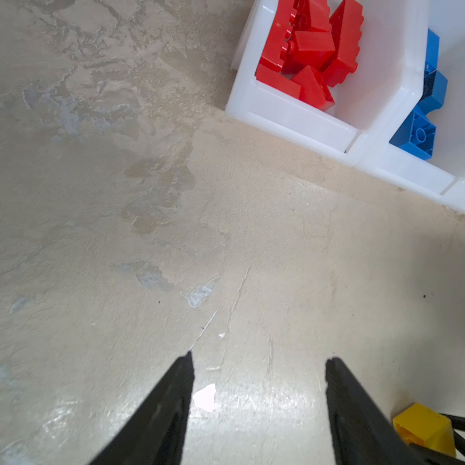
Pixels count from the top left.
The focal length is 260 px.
For horizontal centring in the image, the blue lego at pixel column 414, row 136 has to move to the left.
Centring the yellow lego at pixel column 422, row 427 horizontally in the photo means moving it to the left.
Carrying the red lego at pixel column 316, row 95 to the blue lego at pixel column 414, row 136 means a horizontal move to the right in the frame.
Vertical direction in the photo, the blue lego at pixel column 414, row 136 to the yellow lego at pixel column 422, row 427: down.
In image terms, the vertical direction the yellow lego at pixel column 422, row 427 must move to reach the red lego at pixel column 316, row 95 is up.
